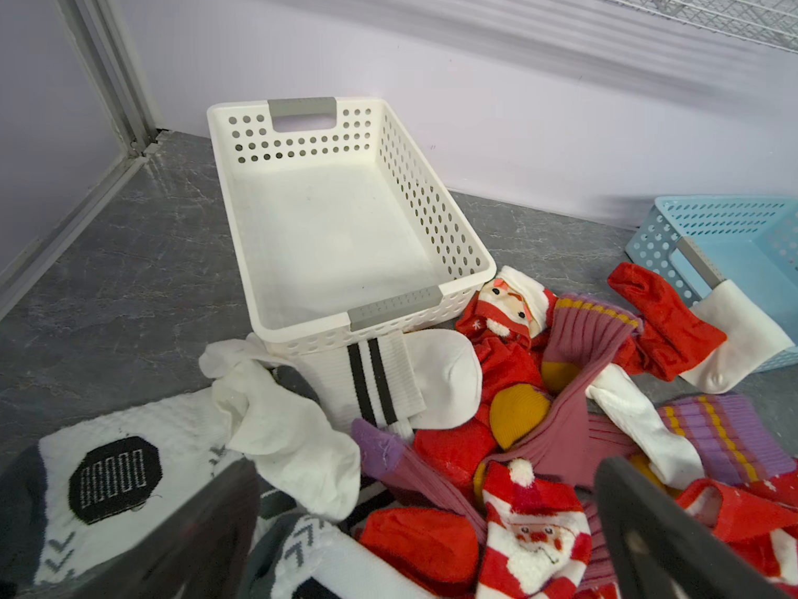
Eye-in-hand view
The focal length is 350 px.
Input: A card covers exactly one half of the image, right or left. Which half must it be if the Santa sock @ (538, 550) is hidden?
Output: right
Input: From the camera's view, which way would the Santa sock @ (538, 550) have to be slid to move it toward the gripper, right or left?
Output: left
